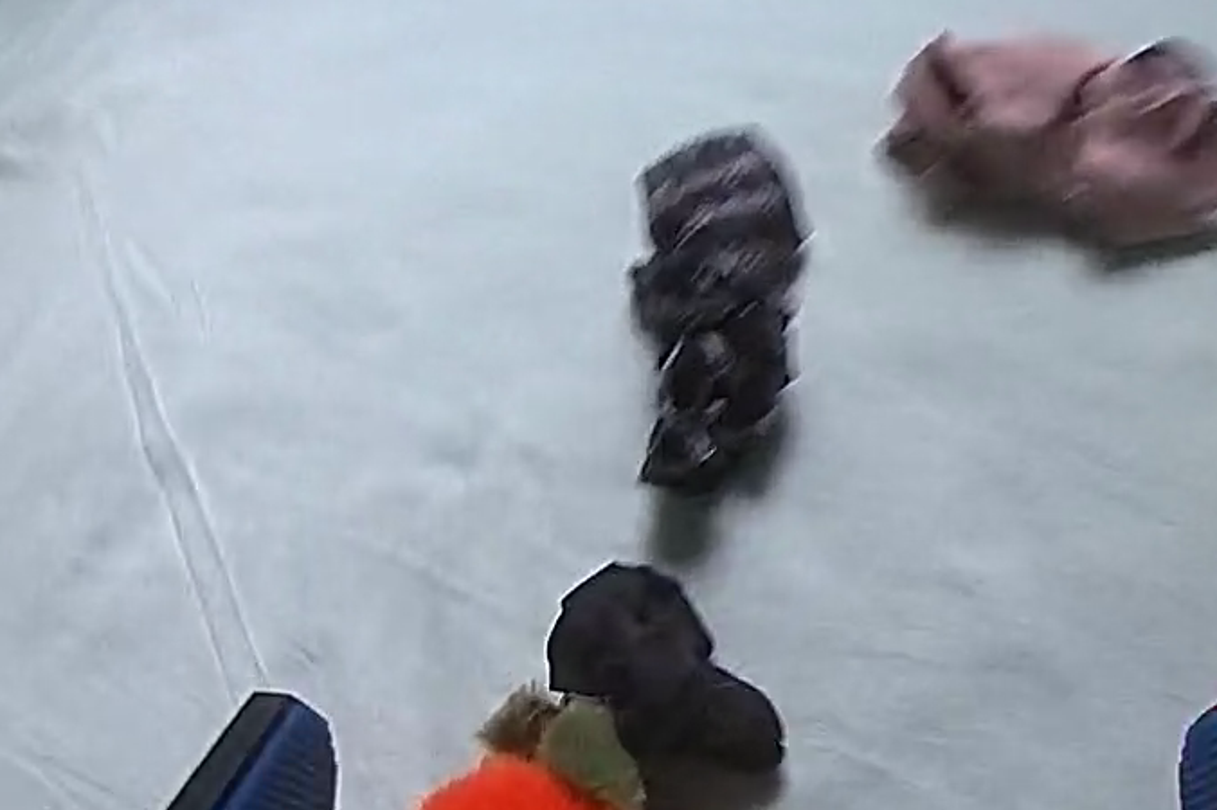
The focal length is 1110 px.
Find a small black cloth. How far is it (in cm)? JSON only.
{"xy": [631, 645], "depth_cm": 29.2}
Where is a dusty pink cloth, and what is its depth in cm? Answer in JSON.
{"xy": [1129, 150], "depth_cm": 35.8}
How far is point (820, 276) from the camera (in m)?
0.396
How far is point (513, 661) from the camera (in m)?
0.348
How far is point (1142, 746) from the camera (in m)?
0.291
